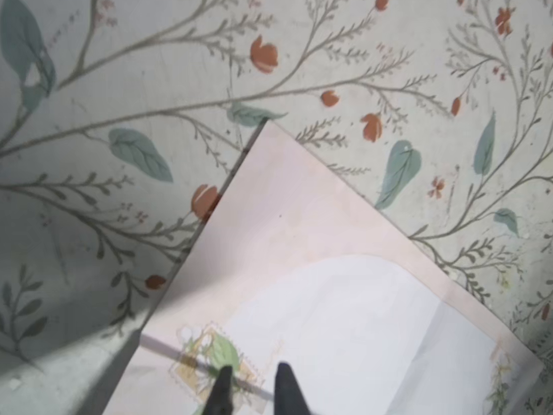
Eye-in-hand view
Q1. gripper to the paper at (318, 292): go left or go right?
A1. right

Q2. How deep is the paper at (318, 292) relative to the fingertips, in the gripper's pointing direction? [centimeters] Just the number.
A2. 4.9

